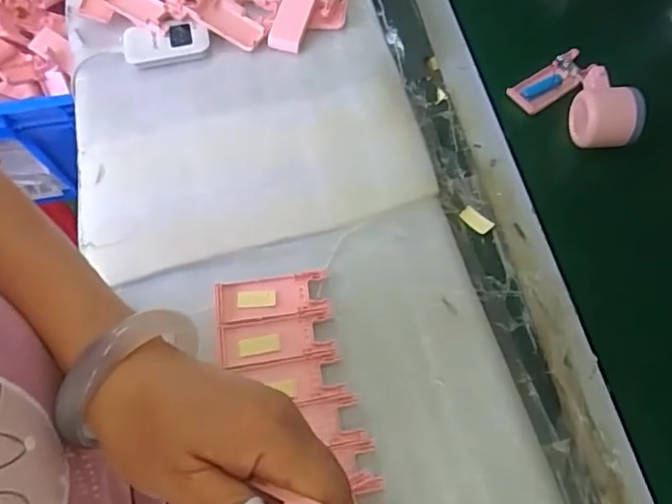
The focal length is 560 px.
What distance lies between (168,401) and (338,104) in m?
0.444

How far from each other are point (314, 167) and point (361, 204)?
6.8cm

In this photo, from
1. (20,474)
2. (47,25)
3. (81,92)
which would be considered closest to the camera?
(20,474)

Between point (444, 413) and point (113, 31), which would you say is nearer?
point (444, 413)

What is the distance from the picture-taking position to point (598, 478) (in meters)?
0.438

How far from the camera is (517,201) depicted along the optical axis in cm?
55.3

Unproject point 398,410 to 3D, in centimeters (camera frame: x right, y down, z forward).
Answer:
(5.4, 13.6, 48.1)

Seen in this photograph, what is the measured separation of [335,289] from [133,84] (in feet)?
1.107

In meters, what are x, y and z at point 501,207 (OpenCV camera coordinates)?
(0.162, -0.043, 0.550)

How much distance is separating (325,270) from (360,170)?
11.8 cm

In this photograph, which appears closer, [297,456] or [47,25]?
[297,456]

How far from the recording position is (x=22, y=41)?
771 mm

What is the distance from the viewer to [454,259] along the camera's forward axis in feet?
1.715

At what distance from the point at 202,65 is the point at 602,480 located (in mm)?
570

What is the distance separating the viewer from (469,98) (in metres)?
0.615

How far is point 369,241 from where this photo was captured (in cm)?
53.6

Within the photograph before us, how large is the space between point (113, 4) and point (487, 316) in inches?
22.02

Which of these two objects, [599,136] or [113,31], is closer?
[599,136]

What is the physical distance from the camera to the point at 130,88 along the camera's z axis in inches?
24.78

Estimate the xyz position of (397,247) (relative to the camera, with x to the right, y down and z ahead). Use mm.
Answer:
(59, -4, 531)

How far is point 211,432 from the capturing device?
213 mm

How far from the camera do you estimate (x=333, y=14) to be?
65.1 cm

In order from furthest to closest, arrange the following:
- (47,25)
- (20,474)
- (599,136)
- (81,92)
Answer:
(47,25), (81,92), (599,136), (20,474)
